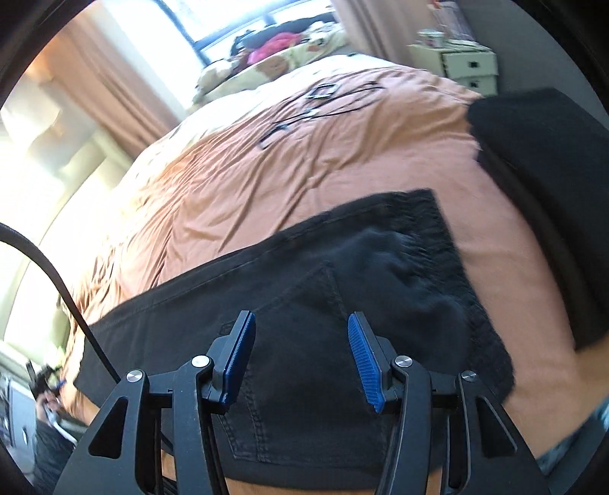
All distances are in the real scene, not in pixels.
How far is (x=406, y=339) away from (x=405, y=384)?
132 mm

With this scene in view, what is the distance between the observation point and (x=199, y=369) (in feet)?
0.224

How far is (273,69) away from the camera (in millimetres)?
1081

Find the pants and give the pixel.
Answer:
(304, 304)

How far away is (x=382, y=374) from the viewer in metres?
0.069

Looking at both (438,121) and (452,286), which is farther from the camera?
(438,121)

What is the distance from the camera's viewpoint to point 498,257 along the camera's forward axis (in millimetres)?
181

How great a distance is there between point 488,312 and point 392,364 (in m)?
0.167

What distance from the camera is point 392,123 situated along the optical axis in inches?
14.13

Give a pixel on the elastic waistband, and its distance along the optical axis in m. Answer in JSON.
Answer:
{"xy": [448, 248], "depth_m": 0.213}

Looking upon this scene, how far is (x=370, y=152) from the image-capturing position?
354 millimetres

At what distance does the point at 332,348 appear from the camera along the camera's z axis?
0.659ft

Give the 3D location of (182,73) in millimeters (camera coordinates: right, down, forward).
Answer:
(-918, -1380, 1183)

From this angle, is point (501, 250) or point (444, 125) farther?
point (444, 125)

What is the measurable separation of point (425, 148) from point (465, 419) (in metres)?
0.375

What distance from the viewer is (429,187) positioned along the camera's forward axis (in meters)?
0.270

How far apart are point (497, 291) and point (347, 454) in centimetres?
20.2

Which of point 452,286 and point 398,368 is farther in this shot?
point 452,286

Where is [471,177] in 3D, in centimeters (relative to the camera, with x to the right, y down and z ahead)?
(22.8, -10.6, 24.5)
